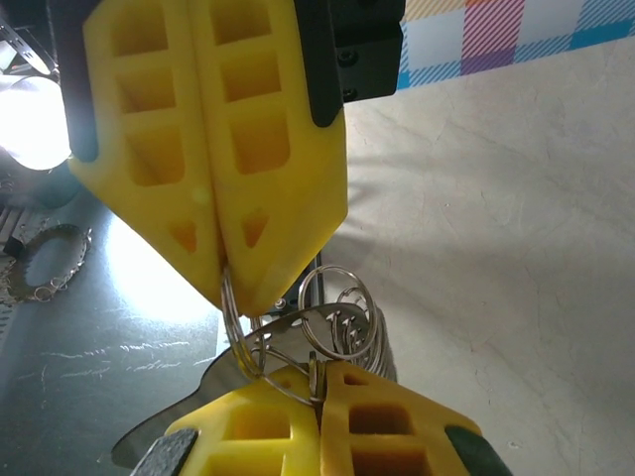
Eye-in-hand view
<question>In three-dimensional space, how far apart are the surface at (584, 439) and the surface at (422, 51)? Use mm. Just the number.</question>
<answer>572</answer>
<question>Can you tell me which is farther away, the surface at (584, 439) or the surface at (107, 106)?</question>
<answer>surface at (584, 439)</answer>
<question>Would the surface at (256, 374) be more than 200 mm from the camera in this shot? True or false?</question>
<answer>False</answer>
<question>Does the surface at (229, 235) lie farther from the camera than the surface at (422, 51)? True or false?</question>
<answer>False</answer>
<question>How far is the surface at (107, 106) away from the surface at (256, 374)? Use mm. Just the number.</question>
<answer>58</answer>
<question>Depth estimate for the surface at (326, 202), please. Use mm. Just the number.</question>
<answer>73</answer>
